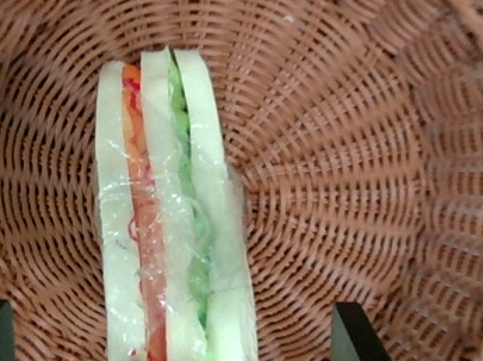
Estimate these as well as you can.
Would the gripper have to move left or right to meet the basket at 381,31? Right
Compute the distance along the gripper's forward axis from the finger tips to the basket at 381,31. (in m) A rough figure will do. 0.09 m
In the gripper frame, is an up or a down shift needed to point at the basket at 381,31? Up
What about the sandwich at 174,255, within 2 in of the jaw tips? Yes
